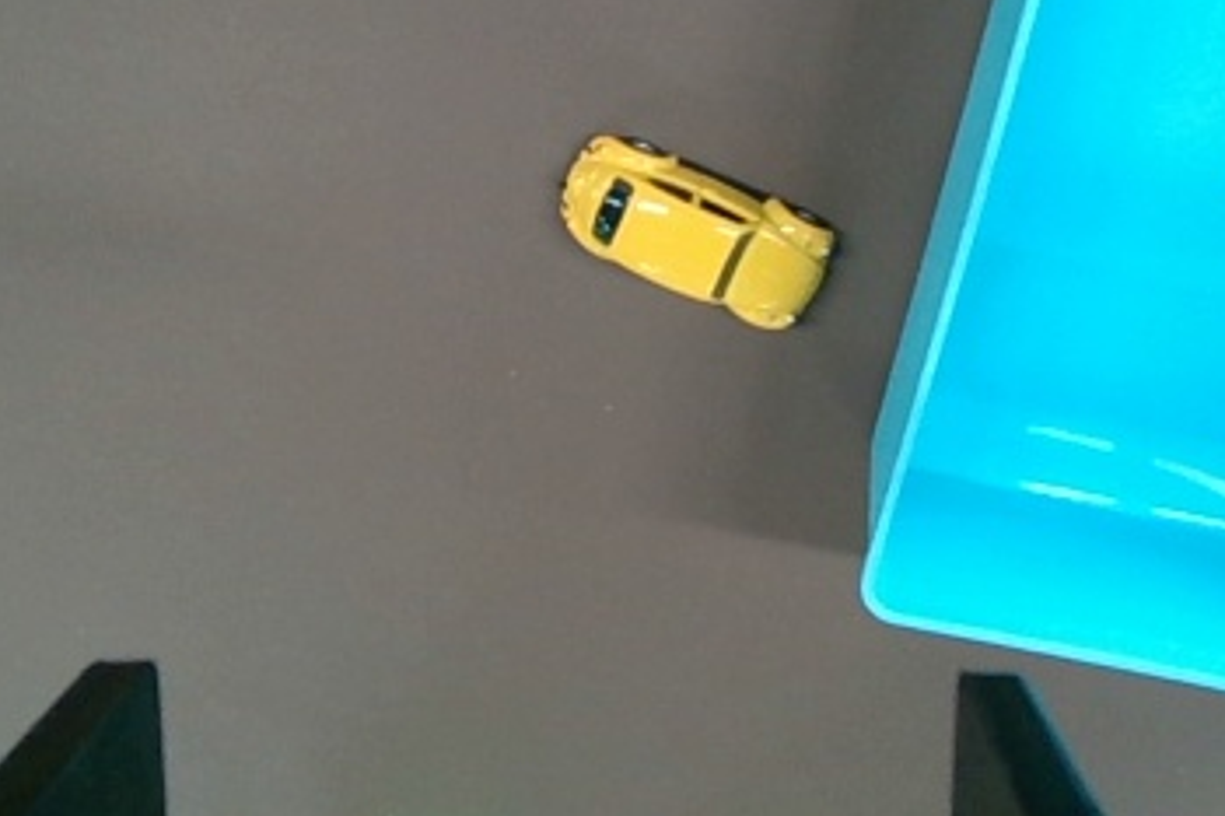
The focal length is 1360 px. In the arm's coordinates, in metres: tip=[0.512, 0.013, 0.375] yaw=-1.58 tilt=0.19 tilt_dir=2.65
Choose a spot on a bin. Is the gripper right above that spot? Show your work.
Bin: pixel (985, 152)
Spot straight below the gripper: (703, 93)
Offset right in the image ≈ 0.092 m
Offset up in the image ≈ 0.002 m
Image right, in the arm's axes = (cos(yaw), sin(yaw)) = (cos(-1.58), sin(-1.58)) = (-0.009, -1.000)
Image up, in the arm's axes = (-sin(yaw), cos(yaw)) = (1.000, -0.009)
Move = offset right × image right + offset up × image up = 0.092 × (-0.009, -1.000) + 0.002 × (1.000, -0.009) = (0.001, -0.092) m
Goal = tip + move = (0.512, 0.013) + (0.001, -0.092) = (0.513, -0.079) m
Length of the move = √(0.001² + (-0.092)²) = 0.092 m
Lined up (within 0.02 m)? 0.092 ≥ 0.02, so no
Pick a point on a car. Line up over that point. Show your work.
Car: pixel (694, 236)
Spot straight below the gripper: (703, 93)
Offset right in the image ≈ -0.003 m
Offset up in the image ≈ -0.048 m
Image right, in the arm's axes = (cos(yaw), sin(yaw)) = (cos(-1.58), sin(-1.58)) = (-0.009, -1.000)
Image up, in the arm's axes = (-sin(yaw), cos(yaw)) = (1.000, -0.009)
Move = offset right × image right + offset up × image up = -0.003 × (-0.009, -1.000) + (-0.048) × (1.000, -0.009) = (-0.048, 0.003) m
Goal = tip + move = (0.512, 0.013) + (-0.048, 0.003) = (0.464, 0.016) m
Length of the move = √((-0.048)² + 0.003²) = 0.048 m
Lined up already (within 0.02 m)? 0.048 ≥ 0.02, so no
